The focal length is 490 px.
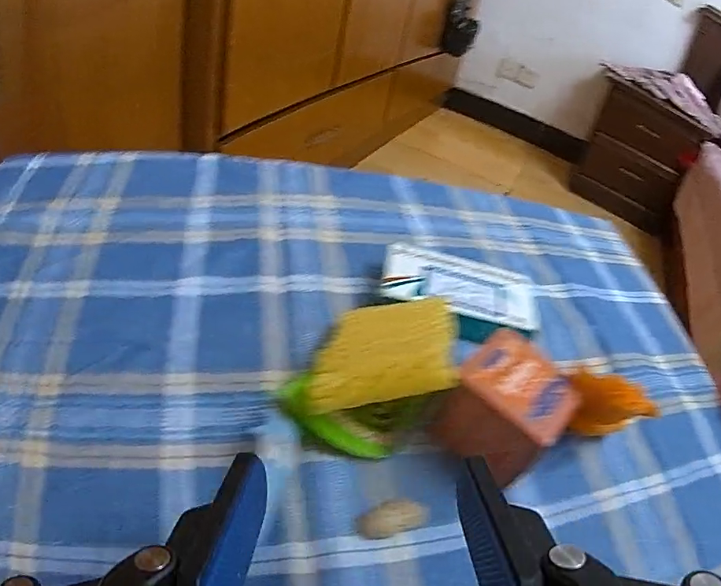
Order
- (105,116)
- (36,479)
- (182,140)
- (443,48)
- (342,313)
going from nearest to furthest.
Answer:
(36,479), (342,313), (105,116), (182,140), (443,48)

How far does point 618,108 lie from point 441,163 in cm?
70.7

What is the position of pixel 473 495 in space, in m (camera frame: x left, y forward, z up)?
(-0.025, 0.098, -0.044)

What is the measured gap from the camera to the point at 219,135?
0.83 meters

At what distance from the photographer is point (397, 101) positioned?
1557 millimetres

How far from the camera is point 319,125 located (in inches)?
45.20

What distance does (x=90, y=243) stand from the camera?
0.875ft

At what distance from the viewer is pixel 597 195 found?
1.72 metres

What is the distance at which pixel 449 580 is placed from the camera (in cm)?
16.4

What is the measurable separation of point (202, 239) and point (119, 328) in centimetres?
8.4

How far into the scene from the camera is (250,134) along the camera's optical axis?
904 mm

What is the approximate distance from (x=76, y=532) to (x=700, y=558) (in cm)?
29.6

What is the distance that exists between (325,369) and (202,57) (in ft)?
2.36

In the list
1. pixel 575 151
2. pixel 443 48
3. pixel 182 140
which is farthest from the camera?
pixel 575 151

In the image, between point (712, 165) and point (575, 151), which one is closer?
point (712, 165)

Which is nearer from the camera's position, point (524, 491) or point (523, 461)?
point (523, 461)

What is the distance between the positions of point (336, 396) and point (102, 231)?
0.20m

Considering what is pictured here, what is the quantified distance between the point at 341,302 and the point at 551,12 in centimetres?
205.2

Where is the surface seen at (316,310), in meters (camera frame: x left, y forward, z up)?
(0.024, 0.261, -0.009)

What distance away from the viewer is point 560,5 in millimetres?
1669

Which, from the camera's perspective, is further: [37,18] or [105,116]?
[105,116]

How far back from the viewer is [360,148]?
1.47m

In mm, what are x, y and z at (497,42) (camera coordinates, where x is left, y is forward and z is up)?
(-595, 1895, 1130)
